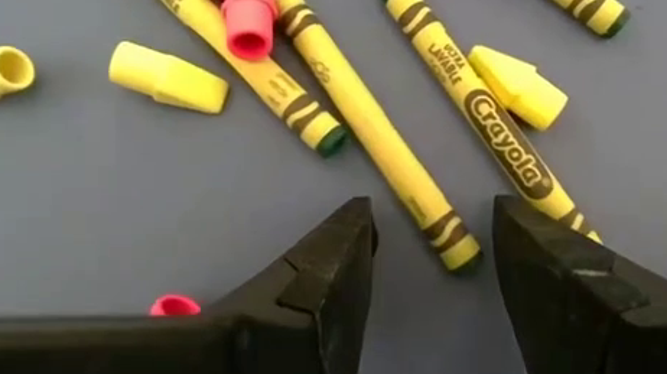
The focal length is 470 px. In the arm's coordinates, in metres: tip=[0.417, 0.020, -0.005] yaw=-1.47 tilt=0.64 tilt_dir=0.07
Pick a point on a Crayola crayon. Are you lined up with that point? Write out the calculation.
Crayola crayon: at (493, 135)
Where the gripper would land if lowered straight down: (431, 228)
Error right in the image ≈ 0.014 m
Error up in the image ≈ 0.021 m
Image right, in the arm's axes = (cos(yaw), sin(yaw)) = (cos(-1.47), sin(-1.47)) = (0.101, -0.995)
Image up, in the arm's axes = (-sin(yaw), cos(yaw)) = (0.995, 0.101)
Move = error right * image right + error up * image up = 0.014 * (0.101, -0.995) + 0.021 * (0.995, 0.101) = (0.022, -0.012) m
Target = tip + move = (0.417, 0.020) + (0.022, -0.012) = (0.439, 0.008) m
Length of the move = sqrt(0.022^2 + (-0.012)^2) = 0.025 m
Lined up (within 0.02 m)? 0.025 >= 0.02, so no
